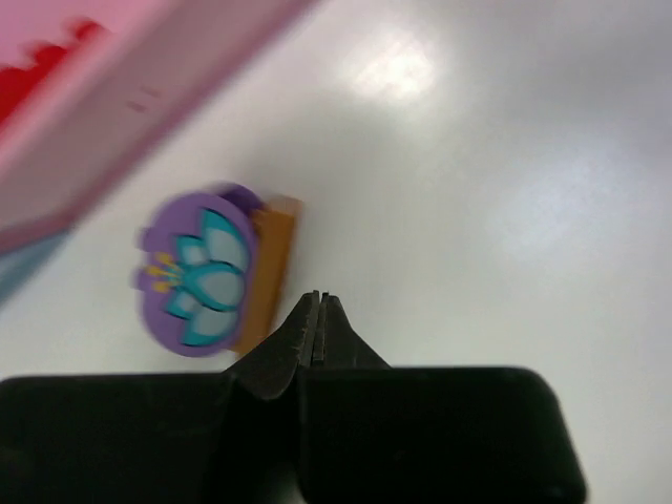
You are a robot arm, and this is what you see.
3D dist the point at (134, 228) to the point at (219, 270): 5 cm
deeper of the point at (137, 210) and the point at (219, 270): The point at (137, 210)
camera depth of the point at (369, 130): 16 cm
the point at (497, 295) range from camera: 18 cm
